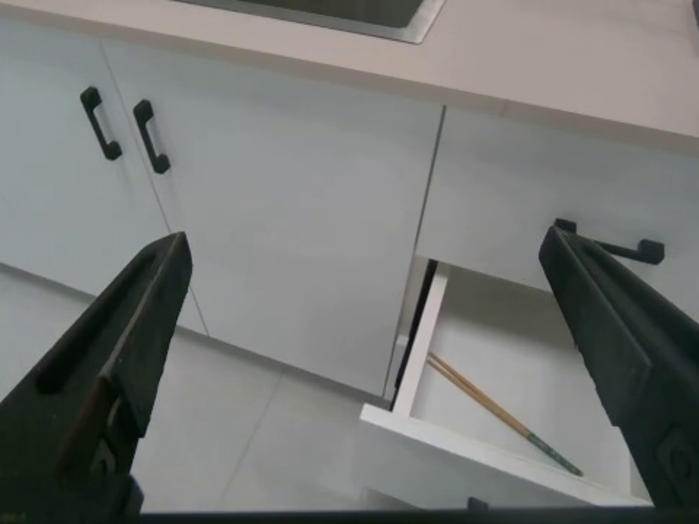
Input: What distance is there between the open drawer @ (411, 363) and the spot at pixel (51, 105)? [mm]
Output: 585 millimetres.
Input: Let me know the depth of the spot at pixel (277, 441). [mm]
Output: 964 millimetres.
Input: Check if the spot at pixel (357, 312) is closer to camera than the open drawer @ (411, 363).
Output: Nope.
